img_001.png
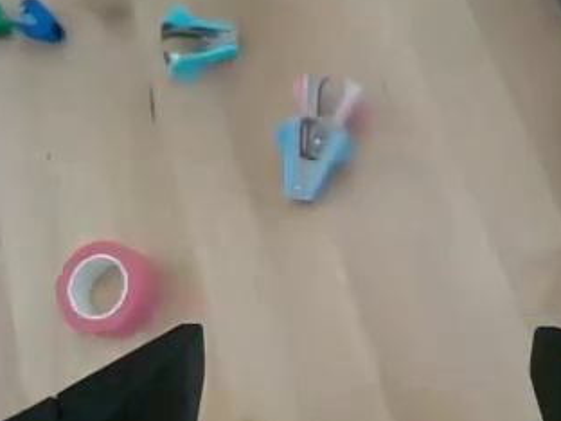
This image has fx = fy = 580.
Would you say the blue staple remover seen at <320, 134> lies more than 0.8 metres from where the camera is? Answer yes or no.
no
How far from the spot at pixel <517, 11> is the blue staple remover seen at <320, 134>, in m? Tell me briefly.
Best guess: 0.16 metres.
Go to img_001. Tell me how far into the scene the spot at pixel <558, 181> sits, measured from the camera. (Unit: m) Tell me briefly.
Roughly 0.36 metres from the viewpoint.
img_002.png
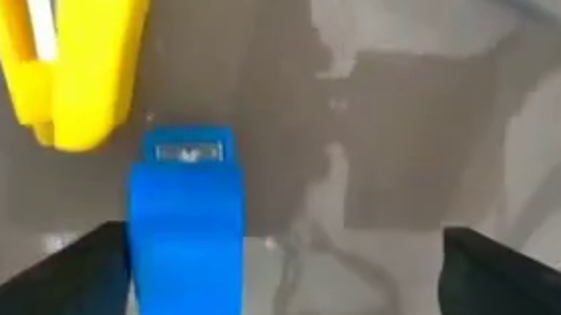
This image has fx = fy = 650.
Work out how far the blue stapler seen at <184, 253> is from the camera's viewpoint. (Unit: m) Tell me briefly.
Approximately 0.10 metres.
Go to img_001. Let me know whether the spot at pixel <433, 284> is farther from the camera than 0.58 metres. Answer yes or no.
no
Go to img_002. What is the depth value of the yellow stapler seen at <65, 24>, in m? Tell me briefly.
Somewhere near 0.10 metres.
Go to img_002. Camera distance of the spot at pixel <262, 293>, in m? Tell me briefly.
The camera is 0.13 metres from the spot at pixel <262, 293>.
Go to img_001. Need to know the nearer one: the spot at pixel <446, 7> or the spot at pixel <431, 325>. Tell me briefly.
The spot at pixel <431, 325> is in front.
